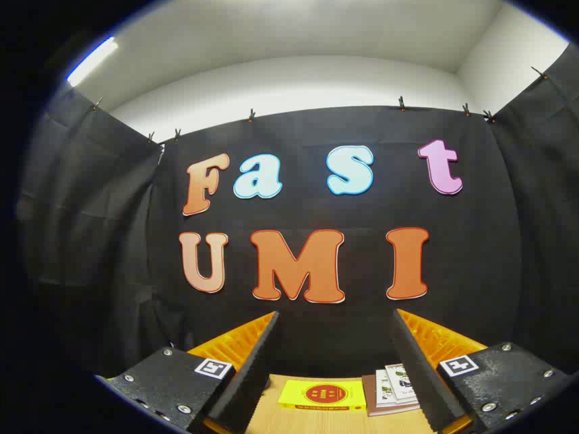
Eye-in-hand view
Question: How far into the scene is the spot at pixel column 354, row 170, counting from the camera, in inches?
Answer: 33.1 inches

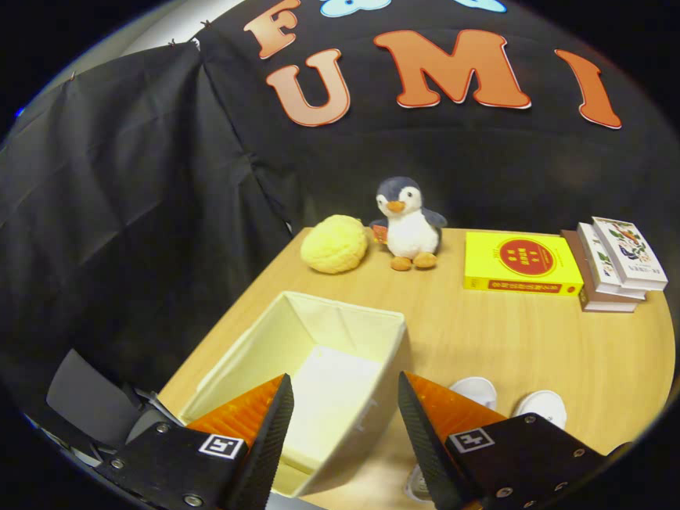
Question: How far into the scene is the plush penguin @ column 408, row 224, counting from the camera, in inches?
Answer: 21.4 inches

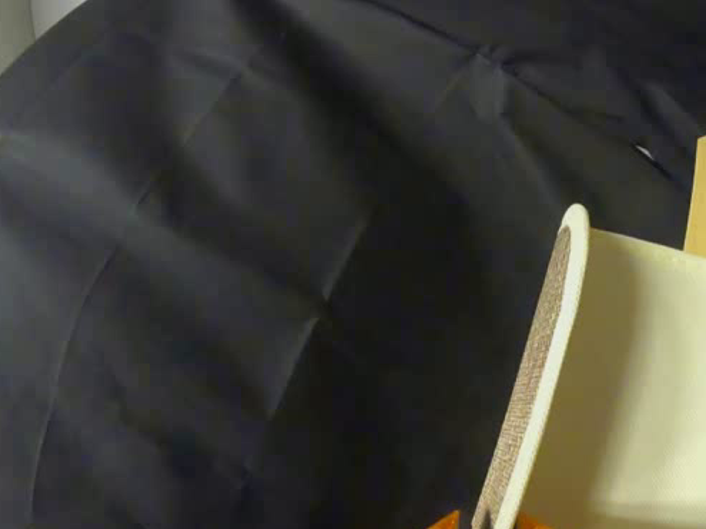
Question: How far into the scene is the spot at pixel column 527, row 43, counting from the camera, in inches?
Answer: 29.6 inches

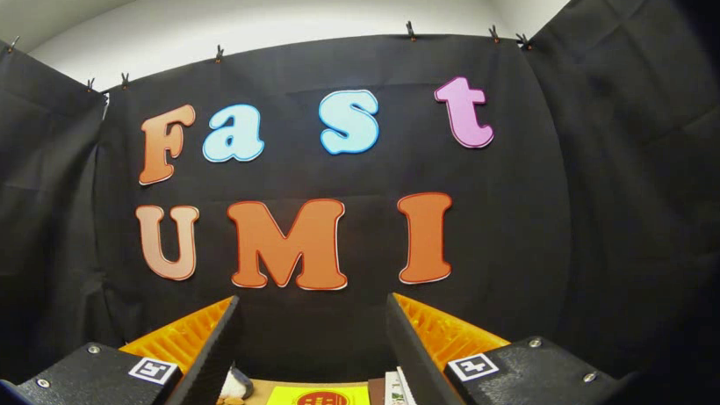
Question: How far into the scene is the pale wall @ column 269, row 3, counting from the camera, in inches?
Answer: 52.1 inches

